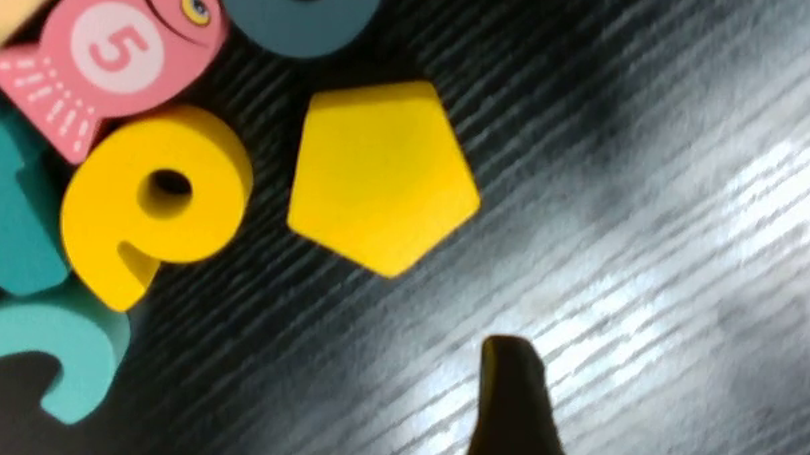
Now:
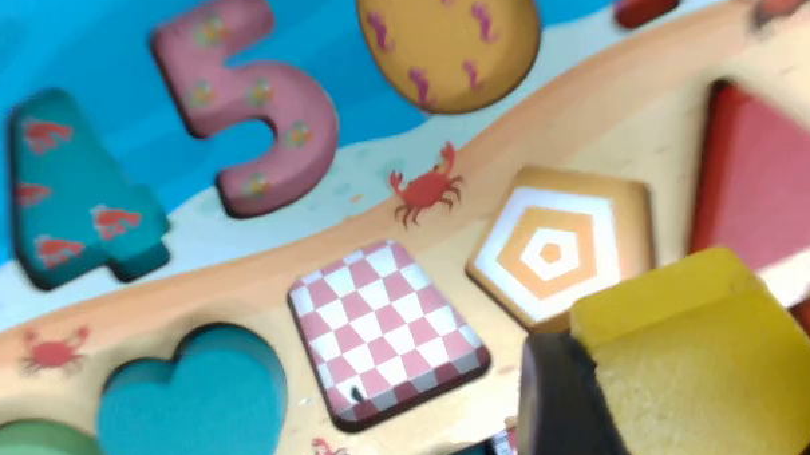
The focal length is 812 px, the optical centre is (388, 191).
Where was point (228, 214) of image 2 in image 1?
out of view
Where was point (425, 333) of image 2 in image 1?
out of view
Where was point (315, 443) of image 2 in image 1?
out of view
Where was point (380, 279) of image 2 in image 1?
out of view
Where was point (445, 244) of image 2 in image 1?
out of view
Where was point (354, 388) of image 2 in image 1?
out of view
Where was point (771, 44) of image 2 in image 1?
out of view
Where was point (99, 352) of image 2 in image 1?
out of view
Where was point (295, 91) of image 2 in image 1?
out of view
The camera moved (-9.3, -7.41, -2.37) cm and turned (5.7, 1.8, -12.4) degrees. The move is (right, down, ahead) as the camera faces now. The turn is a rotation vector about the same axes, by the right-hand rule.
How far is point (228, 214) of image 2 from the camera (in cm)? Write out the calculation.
Same point in image 1: out of view, so can't triangulate
Estimated depth ~ 15.2 cm
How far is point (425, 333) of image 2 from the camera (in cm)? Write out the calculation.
Same point in image 1: out of view, so can't triangulate
Estimated depth ~ 16.2 cm
